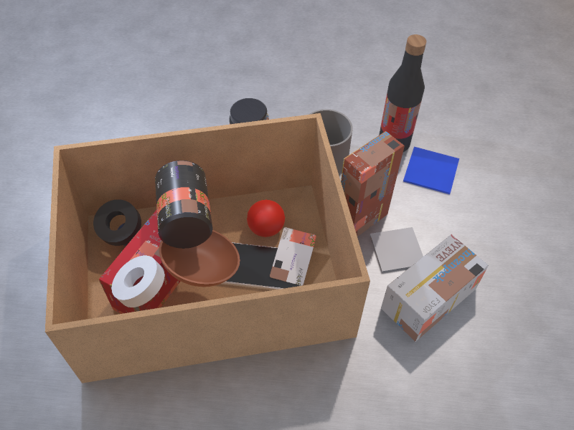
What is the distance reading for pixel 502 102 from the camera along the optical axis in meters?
1.213

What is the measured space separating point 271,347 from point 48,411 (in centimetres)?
31.9

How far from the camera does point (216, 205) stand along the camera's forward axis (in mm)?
1055

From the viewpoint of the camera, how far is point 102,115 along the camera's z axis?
1180 millimetres

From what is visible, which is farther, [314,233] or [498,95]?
[498,95]

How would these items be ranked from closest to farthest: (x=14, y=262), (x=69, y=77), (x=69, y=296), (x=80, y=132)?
(x=69, y=296)
(x=14, y=262)
(x=80, y=132)
(x=69, y=77)

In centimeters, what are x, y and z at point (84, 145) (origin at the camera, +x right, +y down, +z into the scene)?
(-29.8, -10.2, 90.9)

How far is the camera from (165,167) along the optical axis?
884mm

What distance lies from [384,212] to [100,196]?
46.7cm

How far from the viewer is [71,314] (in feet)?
2.748

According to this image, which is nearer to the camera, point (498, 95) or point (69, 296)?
point (69, 296)

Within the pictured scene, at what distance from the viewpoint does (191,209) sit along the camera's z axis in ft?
2.713

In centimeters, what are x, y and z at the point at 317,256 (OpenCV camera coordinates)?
(4.9, 6.7, 99.8)

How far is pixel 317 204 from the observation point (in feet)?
3.445

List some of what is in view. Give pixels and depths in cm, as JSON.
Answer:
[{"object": "bowl", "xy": [202, 261], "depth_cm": 89.5}]

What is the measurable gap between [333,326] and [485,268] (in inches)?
9.49

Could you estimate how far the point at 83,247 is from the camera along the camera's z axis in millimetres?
971

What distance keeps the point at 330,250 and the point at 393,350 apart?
0.609 ft
